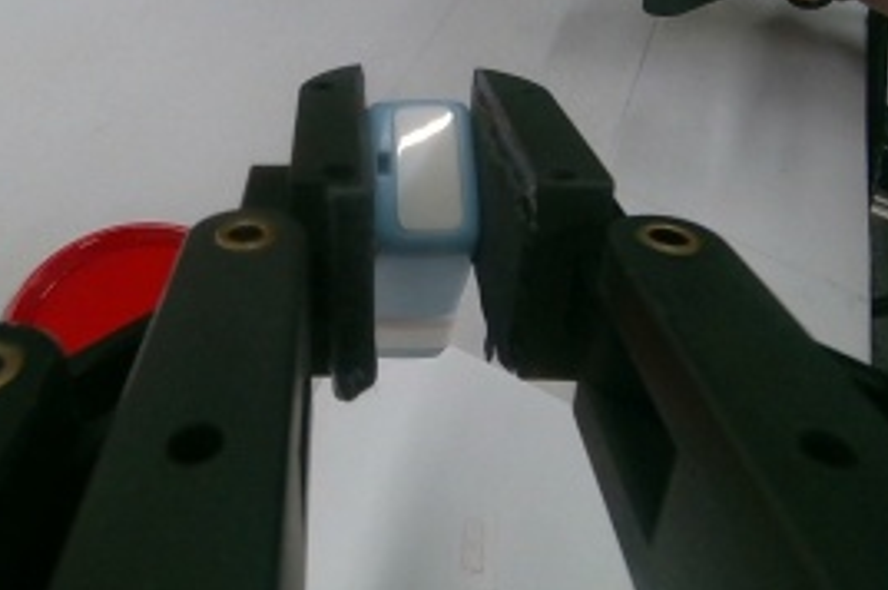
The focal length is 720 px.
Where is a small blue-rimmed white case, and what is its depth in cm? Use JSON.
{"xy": [429, 207], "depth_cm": 10.4}
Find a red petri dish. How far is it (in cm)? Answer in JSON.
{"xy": [97, 286], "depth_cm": 21.3}
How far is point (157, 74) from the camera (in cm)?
29.4
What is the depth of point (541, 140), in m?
0.09
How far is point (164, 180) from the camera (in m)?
0.26
